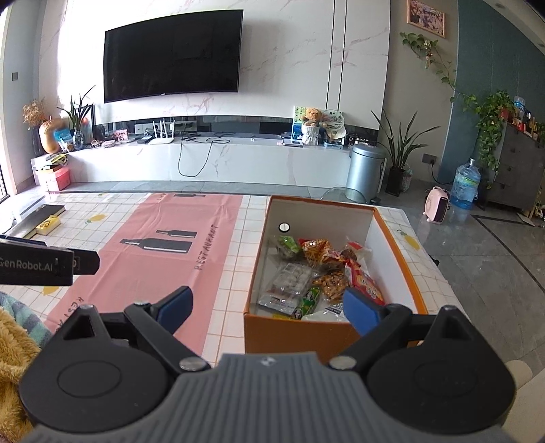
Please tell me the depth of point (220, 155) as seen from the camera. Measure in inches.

73 inches

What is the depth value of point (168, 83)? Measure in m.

1.69 meters

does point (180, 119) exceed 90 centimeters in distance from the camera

yes

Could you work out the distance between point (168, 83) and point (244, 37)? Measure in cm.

70 centimeters

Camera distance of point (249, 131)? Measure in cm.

207 centimeters

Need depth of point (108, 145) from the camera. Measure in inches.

72 inches

